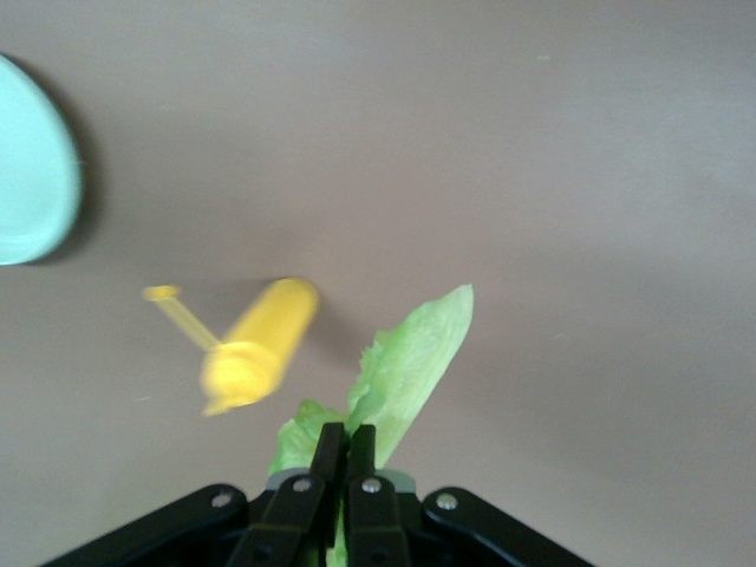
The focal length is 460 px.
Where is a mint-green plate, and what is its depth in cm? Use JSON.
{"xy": [40, 177], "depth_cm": 42.3}
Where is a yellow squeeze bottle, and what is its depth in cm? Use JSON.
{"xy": [245, 365], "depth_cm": 30.5}
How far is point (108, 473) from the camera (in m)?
0.556
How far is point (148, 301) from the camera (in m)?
0.465
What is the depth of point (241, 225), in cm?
42.7
